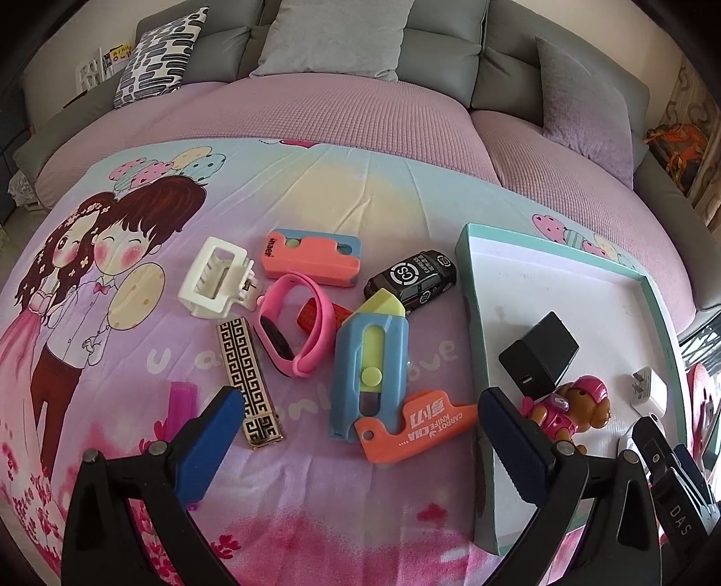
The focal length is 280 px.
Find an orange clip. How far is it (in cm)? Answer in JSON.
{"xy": [431, 418], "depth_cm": 13.4}
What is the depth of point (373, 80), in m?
0.506
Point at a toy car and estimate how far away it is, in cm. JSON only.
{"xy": [417, 279], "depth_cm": 17.4}
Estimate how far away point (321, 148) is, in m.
0.298
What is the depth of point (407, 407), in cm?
13.6
